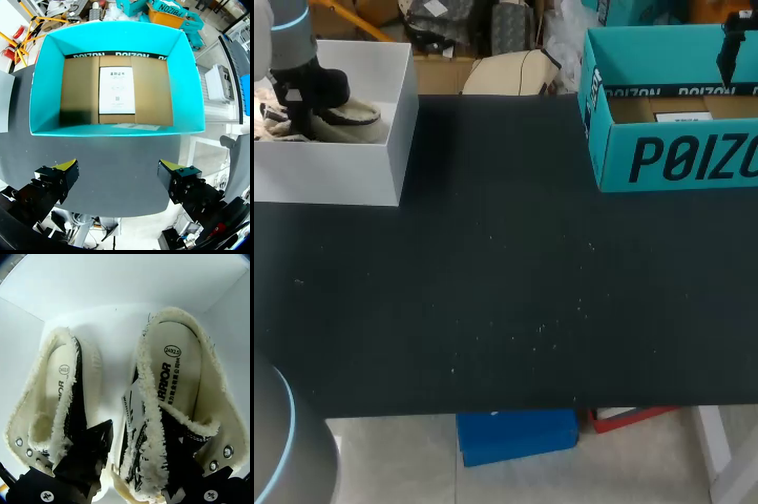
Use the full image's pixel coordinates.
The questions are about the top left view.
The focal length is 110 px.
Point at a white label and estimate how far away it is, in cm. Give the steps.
Pixel: (116, 91)
Edges: (99, 90), (134, 90)
Apparent span = 134 - 99 = 35 px
Real span ≈ 11.4 cm
Depth = focal length × real span / apparent span = 110 × 11.4 / 35 = 35.8 cm
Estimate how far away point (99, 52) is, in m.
0.322
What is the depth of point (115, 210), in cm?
35.6
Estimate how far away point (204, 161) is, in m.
0.758
